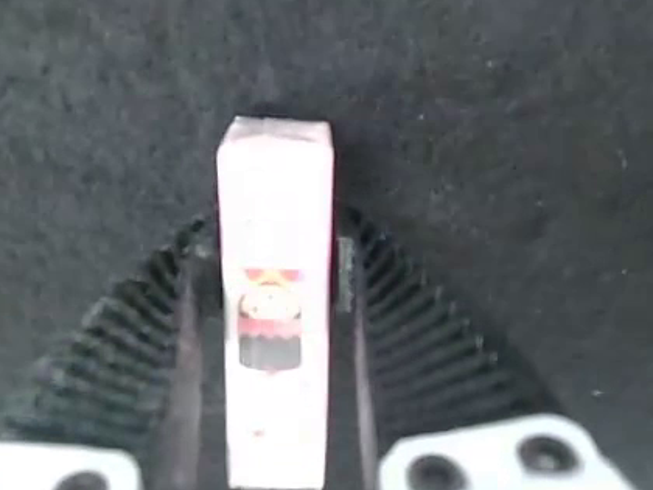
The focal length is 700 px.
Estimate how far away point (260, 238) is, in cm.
11.3
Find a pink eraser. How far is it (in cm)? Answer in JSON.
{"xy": [286, 416], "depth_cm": 12.7}
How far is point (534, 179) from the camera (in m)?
0.131
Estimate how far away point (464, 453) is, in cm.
7.9
